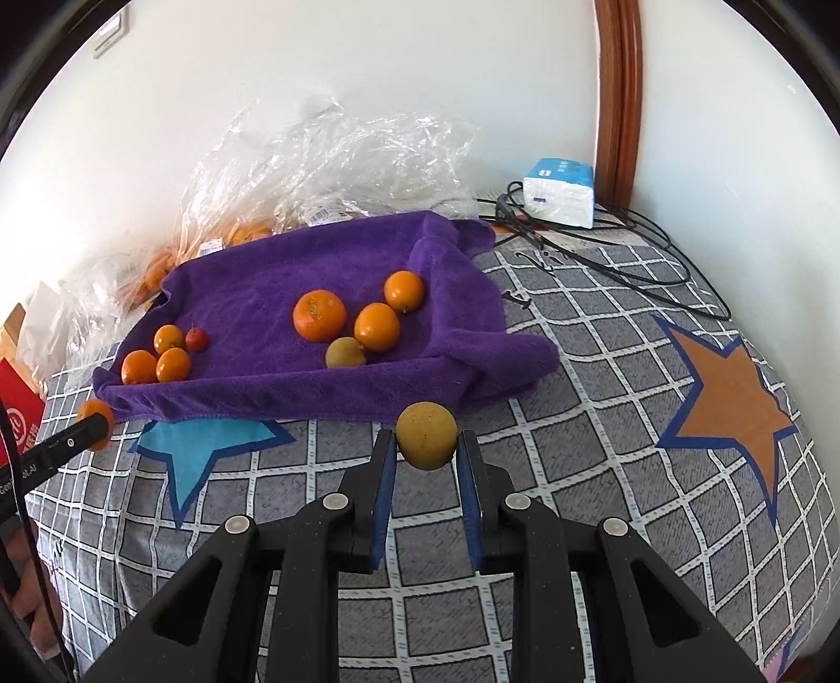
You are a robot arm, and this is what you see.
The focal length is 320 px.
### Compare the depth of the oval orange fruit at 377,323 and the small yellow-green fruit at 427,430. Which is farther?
The oval orange fruit is more distant.

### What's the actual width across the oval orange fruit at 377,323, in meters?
Maybe 0.033 meters.

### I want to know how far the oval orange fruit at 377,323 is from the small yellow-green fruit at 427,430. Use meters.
Roughly 0.118 meters.

